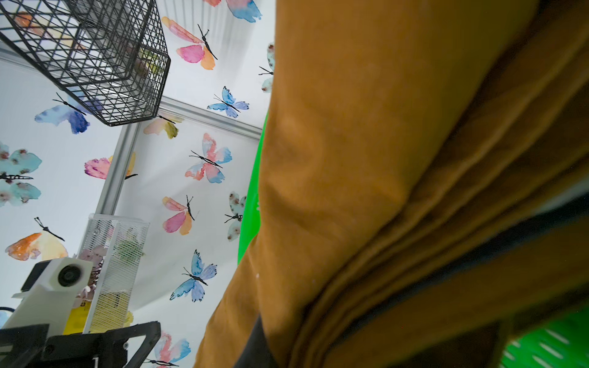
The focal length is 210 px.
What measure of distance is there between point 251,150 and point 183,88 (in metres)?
0.264

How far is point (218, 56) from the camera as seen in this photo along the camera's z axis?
0.442 meters

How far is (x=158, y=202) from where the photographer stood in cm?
62.0

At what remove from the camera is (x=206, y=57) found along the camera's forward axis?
44.8cm

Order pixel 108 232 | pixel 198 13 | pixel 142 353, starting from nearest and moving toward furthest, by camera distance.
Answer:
pixel 142 353 → pixel 198 13 → pixel 108 232

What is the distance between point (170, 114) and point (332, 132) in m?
0.737

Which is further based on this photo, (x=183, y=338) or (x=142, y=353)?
(x=183, y=338)

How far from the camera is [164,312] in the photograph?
1.955 feet

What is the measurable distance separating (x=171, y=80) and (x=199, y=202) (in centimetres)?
33.2

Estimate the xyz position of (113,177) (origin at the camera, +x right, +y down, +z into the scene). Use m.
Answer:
(-0.483, -0.013, 0.549)

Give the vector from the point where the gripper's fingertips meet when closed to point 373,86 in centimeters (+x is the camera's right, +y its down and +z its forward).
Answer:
(1.5, -7.5, -4.1)

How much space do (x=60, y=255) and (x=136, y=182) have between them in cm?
23.2

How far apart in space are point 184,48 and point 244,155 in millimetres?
346

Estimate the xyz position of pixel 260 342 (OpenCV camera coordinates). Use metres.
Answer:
(-0.010, 0.044, 0.061)

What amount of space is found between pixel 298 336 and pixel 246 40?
1.507 ft

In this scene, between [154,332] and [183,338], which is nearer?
[154,332]

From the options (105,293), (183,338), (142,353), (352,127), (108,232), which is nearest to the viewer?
(352,127)

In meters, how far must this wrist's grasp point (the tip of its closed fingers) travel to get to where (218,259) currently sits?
0.648

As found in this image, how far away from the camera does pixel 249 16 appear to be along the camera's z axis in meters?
0.352

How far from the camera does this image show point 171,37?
1.348ft

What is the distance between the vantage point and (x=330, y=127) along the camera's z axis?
6.0 cm

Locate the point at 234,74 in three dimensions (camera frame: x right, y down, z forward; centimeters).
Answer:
(-14.4, -24.0, 48.8)

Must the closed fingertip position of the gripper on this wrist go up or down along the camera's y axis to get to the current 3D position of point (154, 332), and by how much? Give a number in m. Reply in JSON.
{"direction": "down", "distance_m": 0.087}

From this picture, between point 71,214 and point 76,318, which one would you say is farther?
point 71,214

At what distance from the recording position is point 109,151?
0.578 metres

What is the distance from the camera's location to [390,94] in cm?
5.3

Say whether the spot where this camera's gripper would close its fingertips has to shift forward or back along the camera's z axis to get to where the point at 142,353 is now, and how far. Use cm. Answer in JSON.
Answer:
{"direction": "forward", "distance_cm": 9.8}
